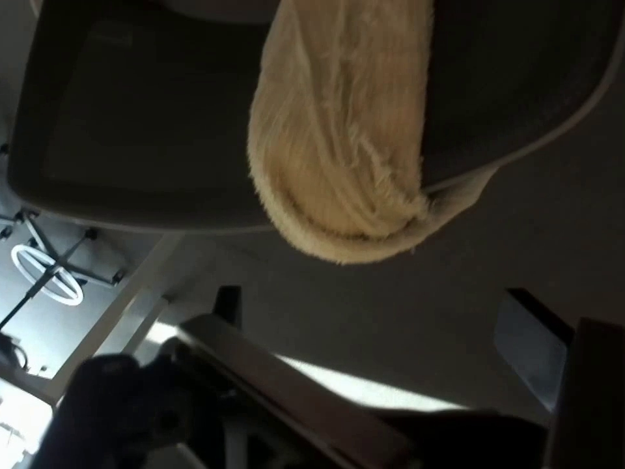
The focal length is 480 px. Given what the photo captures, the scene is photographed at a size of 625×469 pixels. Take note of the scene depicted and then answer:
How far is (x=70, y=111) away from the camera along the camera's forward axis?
16.47 inches

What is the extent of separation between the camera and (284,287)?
2.50 metres

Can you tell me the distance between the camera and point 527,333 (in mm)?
148

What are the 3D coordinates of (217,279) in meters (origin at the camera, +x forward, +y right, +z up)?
(2.662, -0.536, -0.256)

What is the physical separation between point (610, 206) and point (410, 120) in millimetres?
1613

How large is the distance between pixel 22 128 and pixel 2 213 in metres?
3.03

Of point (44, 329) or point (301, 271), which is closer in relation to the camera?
point (301, 271)

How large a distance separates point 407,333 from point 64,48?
2.22 m

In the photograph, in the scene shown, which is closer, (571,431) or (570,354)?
(571,431)

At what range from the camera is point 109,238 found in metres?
2.75

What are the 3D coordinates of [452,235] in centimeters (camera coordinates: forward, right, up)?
(188.6, 53.6, -0.4)

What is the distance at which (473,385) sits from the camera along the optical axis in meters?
2.57

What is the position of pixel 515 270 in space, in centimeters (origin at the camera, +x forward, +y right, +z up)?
(191.1, 78.3, -13.8)

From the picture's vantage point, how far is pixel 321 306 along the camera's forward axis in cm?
250.7

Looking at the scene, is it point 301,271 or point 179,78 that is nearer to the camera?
point 179,78

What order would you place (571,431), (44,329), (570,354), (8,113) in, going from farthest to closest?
1. (44,329)
2. (8,113)
3. (570,354)
4. (571,431)

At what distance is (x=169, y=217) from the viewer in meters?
0.35

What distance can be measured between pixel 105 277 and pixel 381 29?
125.41 inches

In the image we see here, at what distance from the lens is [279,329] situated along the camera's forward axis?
9.243ft

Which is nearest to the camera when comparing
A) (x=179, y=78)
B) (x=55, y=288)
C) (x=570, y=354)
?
(x=570, y=354)

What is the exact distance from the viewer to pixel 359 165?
24.1 centimetres

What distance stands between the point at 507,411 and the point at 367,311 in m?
0.98

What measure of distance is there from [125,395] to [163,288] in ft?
9.79
